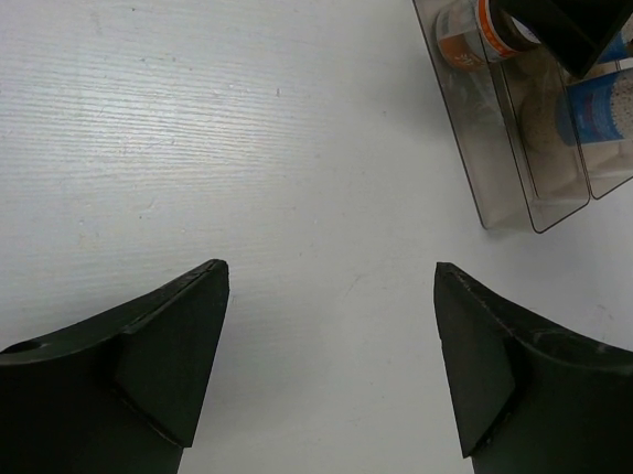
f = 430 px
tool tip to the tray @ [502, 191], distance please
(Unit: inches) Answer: about 12.2 inches
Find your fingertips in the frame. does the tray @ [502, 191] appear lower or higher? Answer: higher
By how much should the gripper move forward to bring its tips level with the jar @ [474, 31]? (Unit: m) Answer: about 0.239 metres
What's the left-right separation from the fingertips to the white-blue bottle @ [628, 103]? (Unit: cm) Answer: 22.4 centimetres to the right
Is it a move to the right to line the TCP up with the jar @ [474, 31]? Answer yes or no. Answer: yes
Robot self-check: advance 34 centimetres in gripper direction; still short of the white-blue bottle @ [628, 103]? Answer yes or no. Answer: no
